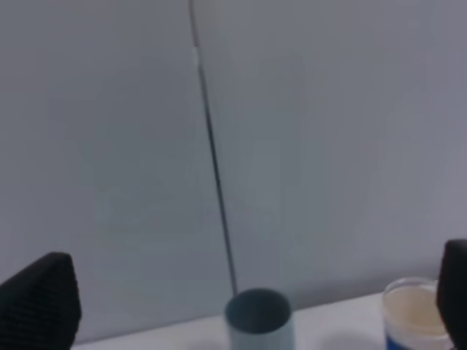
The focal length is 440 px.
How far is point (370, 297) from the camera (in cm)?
61.6
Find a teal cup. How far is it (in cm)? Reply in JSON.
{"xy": [260, 321], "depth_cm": 45.6}
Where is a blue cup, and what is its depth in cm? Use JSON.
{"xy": [410, 313], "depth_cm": 41.1}
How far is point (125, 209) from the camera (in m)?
0.533
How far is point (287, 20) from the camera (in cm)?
47.9
